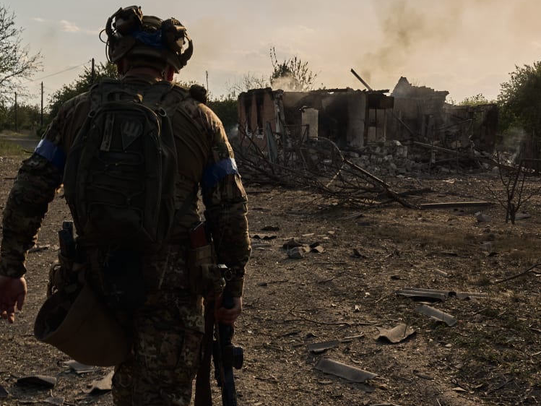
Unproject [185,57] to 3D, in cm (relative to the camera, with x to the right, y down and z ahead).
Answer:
(-33, -57, 270)

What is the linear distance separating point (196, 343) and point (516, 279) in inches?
194

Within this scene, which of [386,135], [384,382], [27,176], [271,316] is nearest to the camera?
[27,176]

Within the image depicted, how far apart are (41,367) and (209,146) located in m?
2.75

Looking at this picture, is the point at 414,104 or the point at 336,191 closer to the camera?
the point at 336,191

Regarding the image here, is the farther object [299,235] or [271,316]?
[299,235]

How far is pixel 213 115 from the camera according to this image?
2.60 m

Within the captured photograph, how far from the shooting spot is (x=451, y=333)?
498 cm

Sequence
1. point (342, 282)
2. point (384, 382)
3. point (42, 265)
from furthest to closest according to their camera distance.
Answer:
point (42, 265)
point (342, 282)
point (384, 382)

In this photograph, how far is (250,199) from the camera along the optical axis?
580 inches

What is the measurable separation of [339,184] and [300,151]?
11.9 ft

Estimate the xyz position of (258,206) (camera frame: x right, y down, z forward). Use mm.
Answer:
(-218, 76, 13487)

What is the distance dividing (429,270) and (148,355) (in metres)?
5.25

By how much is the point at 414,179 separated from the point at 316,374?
1637 centimetres

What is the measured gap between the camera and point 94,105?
2.42 meters

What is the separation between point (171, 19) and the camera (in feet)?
8.58

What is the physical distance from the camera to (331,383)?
4.17m

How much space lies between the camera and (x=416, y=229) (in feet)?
32.1

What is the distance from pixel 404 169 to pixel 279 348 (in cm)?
1870

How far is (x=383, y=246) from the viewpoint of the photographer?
857cm

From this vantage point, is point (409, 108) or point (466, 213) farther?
point (409, 108)

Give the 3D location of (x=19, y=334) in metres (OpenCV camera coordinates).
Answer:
(-1.95, 1.03, 5.31)

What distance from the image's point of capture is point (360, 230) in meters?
9.95
